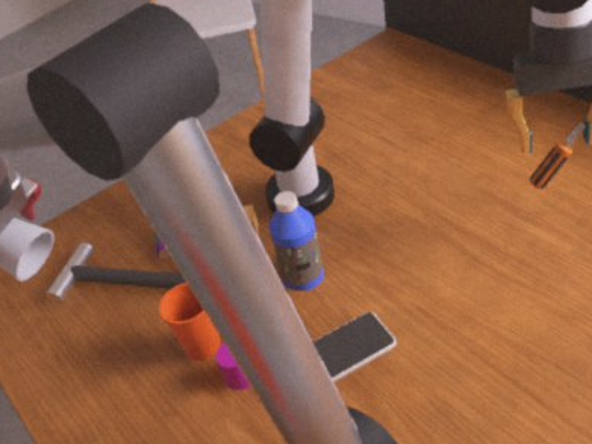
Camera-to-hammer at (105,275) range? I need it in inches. About 42.3 in
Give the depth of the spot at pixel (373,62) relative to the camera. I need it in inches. About 58.0 in
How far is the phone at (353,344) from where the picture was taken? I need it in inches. About 36.0 in
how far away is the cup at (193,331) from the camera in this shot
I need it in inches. About 35.1 in
